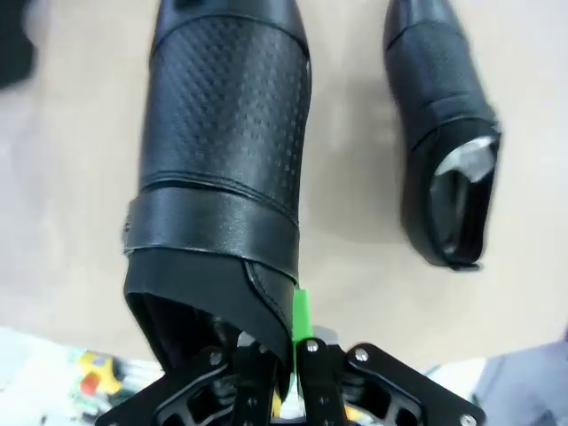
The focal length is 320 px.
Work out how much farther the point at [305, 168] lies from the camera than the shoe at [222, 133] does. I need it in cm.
Measured from the camera, the point at [305, 168] sits behind the shoe at [222, 133] by 19.8 cm.

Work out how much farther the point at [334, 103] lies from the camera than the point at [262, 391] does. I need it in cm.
Measured from the camera, the point at [334, 103] sits behind the point at [262, 391] by 20.1 cm.

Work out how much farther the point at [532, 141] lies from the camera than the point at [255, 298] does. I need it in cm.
Measured from the camera, the point at [532, 141] sits behind the point at [255, 298] by 17.8 cm.

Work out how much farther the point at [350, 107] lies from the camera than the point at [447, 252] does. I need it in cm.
Measured from the camera, the point at [350, 107] sits behind the point at [447, 252] by 5.3 cm.

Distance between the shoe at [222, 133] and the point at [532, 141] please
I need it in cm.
Measured point to point, the shoe at [222, 133] and the point at [532, 141] are 34.9 cm apart.

